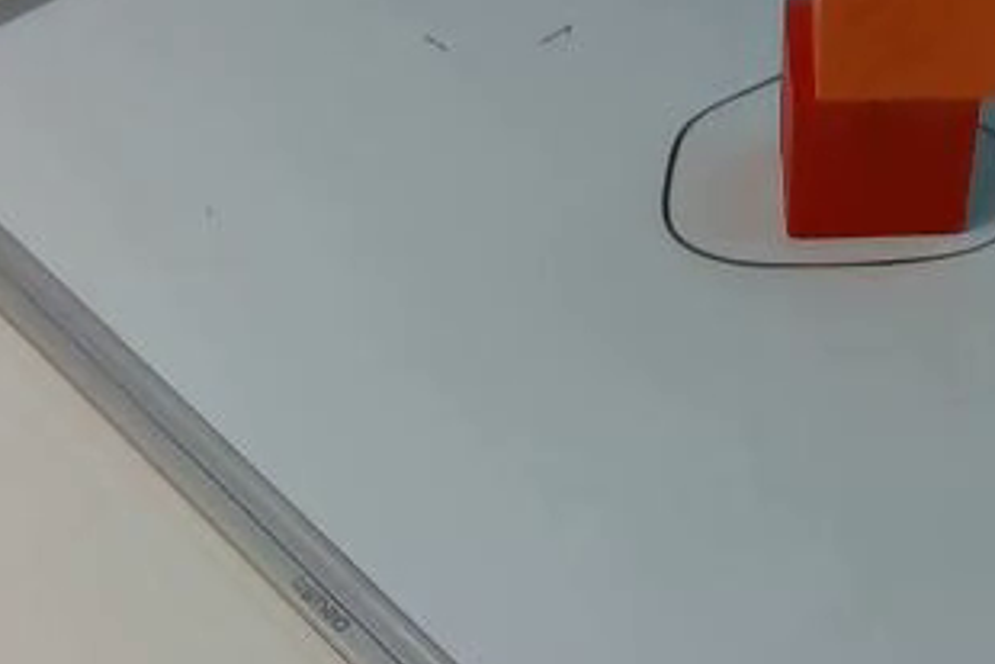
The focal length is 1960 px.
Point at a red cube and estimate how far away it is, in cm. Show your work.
Location: (874, 168)
Edge pixels: (781, 115), (977, 115)
Size in pixels = 977 - 781 = 196 px
Real size: about 5.3 cm
Distance from the camera = focal length * real size / size in pixels = 1960 * 5.3 / 196 = 53.0 cm
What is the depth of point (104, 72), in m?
0.645
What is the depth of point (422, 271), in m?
0.571
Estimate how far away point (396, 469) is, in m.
0.523
